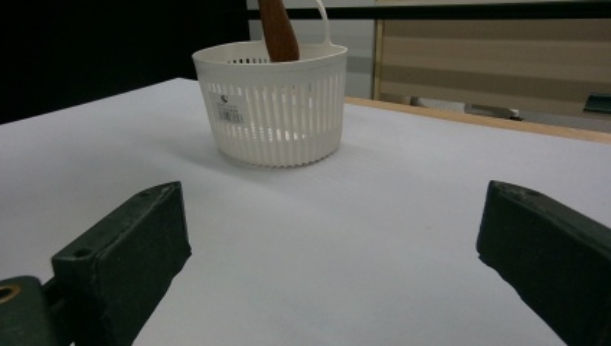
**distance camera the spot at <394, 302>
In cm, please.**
Maybe 17.4 cm.

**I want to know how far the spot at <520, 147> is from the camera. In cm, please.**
I'd say 32.6 cm.

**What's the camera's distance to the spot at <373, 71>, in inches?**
It's roughly 57.8 in from the lens.

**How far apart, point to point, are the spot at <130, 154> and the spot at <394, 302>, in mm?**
About 323 mm, straight-line.

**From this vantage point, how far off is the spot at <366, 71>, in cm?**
I'd say 148.0 cm.

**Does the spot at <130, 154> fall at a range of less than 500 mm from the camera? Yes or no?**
yes

